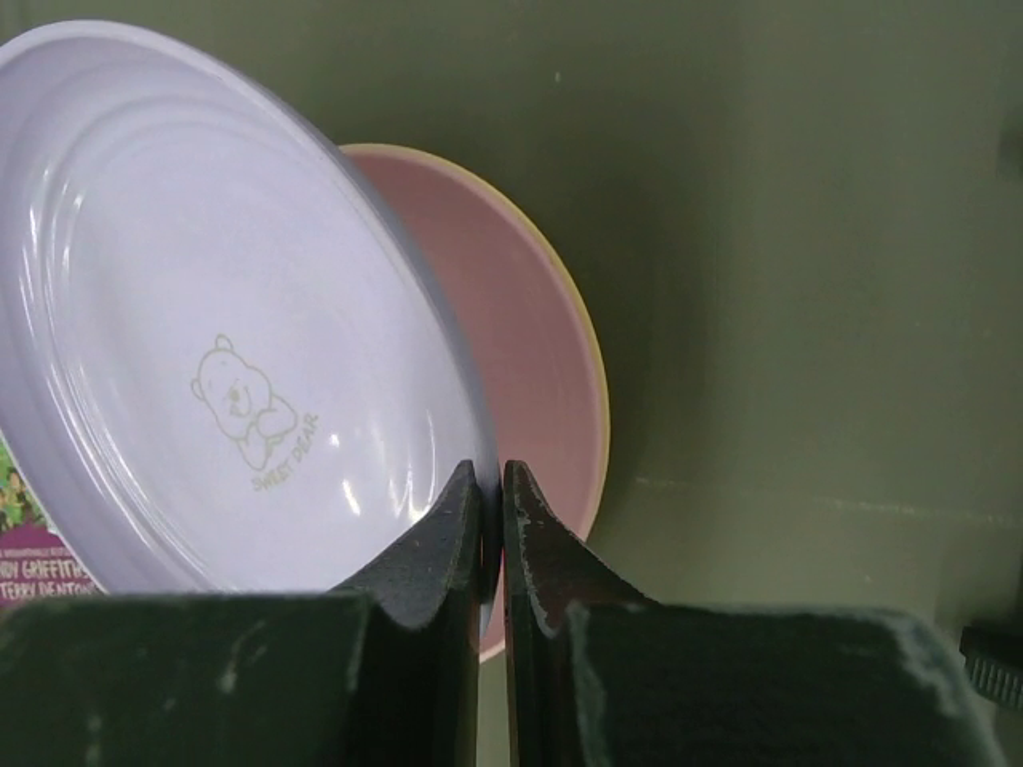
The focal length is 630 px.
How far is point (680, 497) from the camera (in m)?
0.22
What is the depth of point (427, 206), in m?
0.23
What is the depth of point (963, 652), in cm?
19.2
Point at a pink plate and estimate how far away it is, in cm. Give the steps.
Position in the image: (505, 283)
Endpoints: (426, 153), (600, 495)
Apparent span = √((600 - 426)² + (495 - 153)²) = 384 px
Actual span ≈ 13.0 cm
Distance = focal length × actual span / apparent span = 630 × 13.0 / 384 = 21.3 cm
